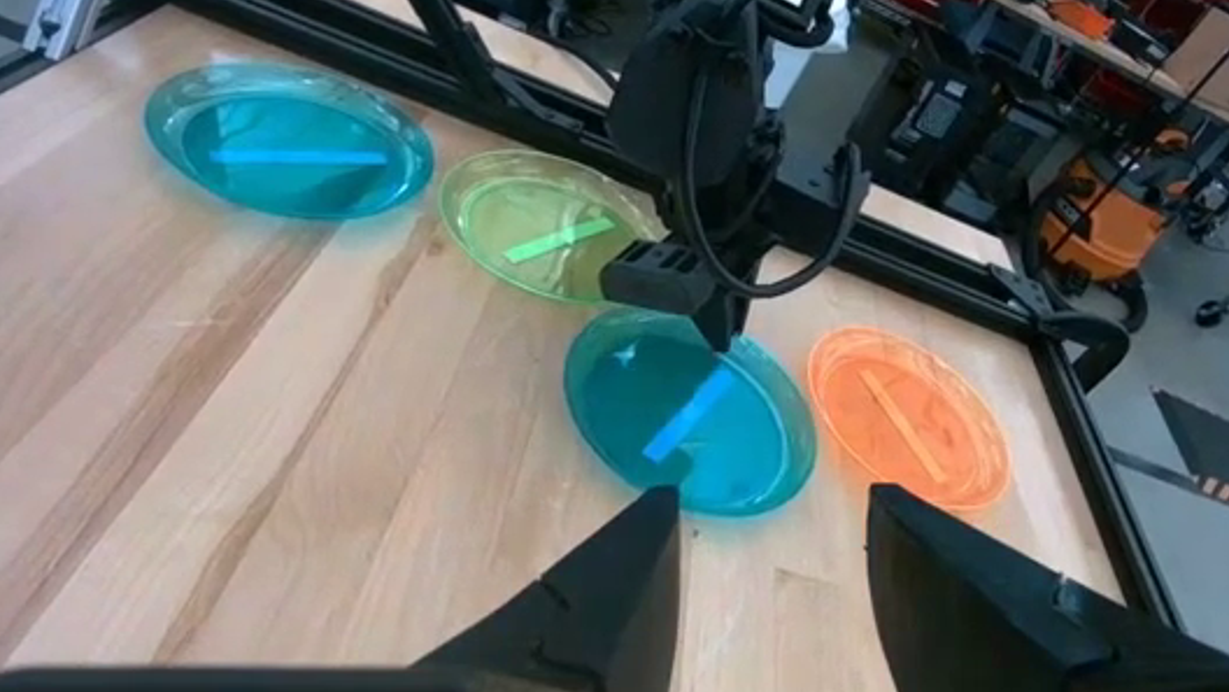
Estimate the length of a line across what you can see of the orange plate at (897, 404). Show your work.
True span ≈ 15.6 cm
Edge pixels: (827, 337), (992, 501)
Apparent span = √((992 − 827)² + (501 − 337)²) = 233 px
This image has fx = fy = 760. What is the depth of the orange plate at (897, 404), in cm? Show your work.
Distance = focal length × true span ÷ apparent span = 760 × 15.6 ÷ 233 = 50.9 cm
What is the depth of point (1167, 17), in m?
3.47
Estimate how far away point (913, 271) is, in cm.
64.0
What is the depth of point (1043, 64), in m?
3.11
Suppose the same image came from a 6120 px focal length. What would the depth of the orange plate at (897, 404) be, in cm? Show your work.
Distance = focal length × true span ÷ apparent span = 6120 × 15.6 ÷ 233 = 409.8 cm
